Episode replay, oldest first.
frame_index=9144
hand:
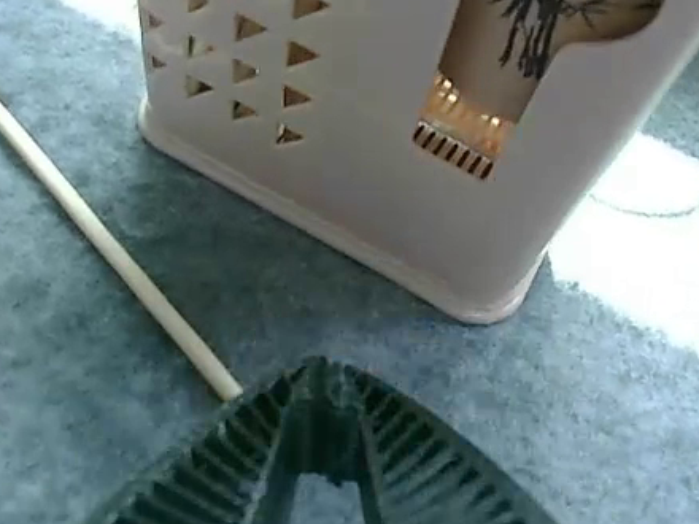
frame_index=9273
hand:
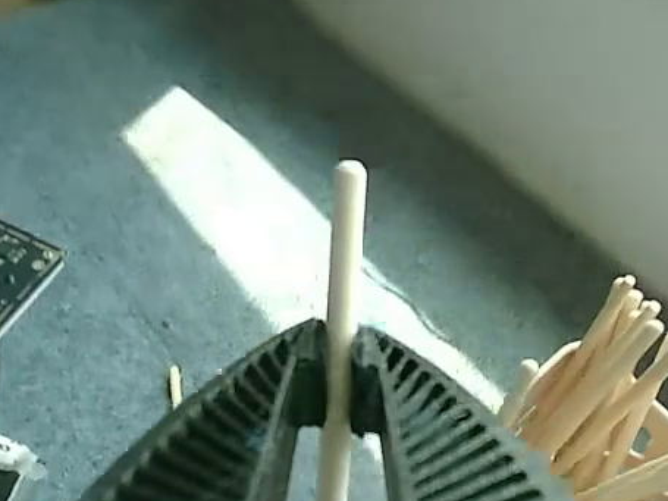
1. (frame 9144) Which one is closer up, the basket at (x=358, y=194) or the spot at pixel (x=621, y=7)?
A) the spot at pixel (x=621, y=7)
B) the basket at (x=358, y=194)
A) the spot at pixel (x=621, y=7)
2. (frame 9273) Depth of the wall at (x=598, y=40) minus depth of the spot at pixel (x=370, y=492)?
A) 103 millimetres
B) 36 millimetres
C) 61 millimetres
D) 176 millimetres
C) 61 millimetres
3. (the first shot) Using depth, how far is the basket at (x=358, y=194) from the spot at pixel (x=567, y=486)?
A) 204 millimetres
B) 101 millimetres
B) 101 millimetres
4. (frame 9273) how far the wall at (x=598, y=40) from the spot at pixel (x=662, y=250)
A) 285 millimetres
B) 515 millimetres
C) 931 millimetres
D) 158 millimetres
D) 158 millimetres
